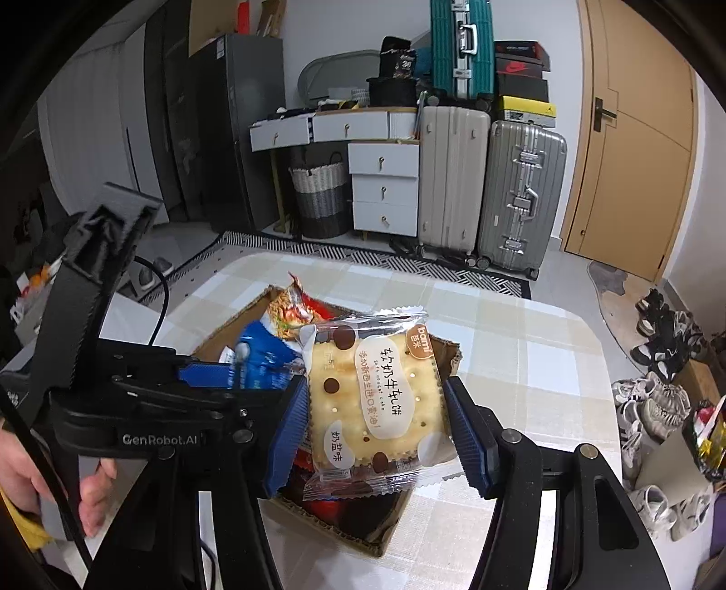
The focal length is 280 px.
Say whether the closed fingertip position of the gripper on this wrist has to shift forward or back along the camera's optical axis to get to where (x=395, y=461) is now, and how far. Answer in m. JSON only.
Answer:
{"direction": "back", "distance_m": 0.033}

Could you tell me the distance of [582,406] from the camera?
24.7cm

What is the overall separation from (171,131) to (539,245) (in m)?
2.71

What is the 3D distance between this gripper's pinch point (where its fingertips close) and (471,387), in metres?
0.19

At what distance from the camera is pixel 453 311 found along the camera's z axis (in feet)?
1.26

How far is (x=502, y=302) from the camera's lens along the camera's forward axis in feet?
1.31

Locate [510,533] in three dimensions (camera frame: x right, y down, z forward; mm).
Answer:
(29, 47, 41)

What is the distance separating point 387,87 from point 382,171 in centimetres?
43.5

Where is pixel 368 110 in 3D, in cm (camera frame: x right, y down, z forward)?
(-4.0, -95.4, 104.5)

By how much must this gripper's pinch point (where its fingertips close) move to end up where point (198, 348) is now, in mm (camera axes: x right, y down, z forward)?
(-154, -7, 73)

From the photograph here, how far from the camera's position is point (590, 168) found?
1.10 metres

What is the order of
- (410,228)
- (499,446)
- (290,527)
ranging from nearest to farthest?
(499,446) → (290,527) → (410,228)

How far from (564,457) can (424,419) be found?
57 millimetres

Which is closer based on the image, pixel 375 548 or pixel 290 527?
pixel 375 548

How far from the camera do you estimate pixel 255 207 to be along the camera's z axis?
162.4 cm

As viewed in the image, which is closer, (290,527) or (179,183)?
(290,527)

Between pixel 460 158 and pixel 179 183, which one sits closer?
pixel 460 158

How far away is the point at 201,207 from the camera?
1.82m

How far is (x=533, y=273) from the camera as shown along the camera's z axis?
120.2cm

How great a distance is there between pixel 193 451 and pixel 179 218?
9.391 ft

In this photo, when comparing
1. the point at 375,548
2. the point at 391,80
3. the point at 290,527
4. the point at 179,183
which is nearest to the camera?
the point at 375,548

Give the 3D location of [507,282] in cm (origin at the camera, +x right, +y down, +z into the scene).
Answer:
(62.0, -15.5, 121.7)

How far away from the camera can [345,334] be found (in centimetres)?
12.9

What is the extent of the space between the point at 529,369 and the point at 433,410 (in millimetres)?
253

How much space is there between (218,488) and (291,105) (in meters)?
2.16

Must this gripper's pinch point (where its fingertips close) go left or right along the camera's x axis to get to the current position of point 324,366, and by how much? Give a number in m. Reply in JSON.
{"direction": "left", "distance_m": 0.024}

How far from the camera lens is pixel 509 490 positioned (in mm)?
54
